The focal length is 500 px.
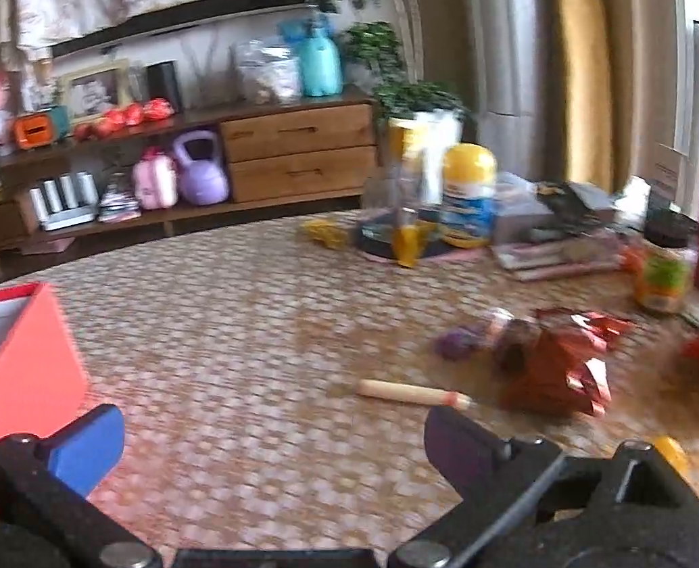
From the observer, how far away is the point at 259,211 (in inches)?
71.39

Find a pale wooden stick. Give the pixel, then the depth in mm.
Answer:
[413,394], 355 mm

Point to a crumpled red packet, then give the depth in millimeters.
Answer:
(558,374), 319 millimeters

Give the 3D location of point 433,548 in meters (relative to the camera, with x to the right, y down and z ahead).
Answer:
(0.012, 0.034, 0.058)

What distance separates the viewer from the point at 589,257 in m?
0.50

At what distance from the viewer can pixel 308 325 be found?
17.93 inches

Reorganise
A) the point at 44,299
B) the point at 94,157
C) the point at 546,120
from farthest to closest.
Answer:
the point at 94,157, the point at 546,120, the point at 44,299

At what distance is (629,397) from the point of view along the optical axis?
0.33 meters

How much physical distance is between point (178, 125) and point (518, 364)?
4.935 feet

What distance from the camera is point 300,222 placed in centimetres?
66.9

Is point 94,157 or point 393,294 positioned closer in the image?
point 393,294

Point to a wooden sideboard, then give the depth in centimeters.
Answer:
[301,151], 160.3 centimeters

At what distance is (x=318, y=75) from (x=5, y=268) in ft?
4.87

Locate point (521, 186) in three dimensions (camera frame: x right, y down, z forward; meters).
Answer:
(0.202, -0.112, 0.558)

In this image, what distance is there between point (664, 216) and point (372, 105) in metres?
1.29

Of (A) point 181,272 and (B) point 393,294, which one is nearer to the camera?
(B) point 393,294

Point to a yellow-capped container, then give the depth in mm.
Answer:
(470,198), 518 mm

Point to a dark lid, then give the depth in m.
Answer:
(670, 228), 0.391 m

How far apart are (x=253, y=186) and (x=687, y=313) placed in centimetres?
144.4

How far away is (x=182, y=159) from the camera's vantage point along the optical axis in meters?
1.63

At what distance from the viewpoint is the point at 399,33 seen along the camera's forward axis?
159.9 centimetres

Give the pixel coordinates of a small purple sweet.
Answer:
[460, 340]

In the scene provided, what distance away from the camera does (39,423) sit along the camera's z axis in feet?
0.96
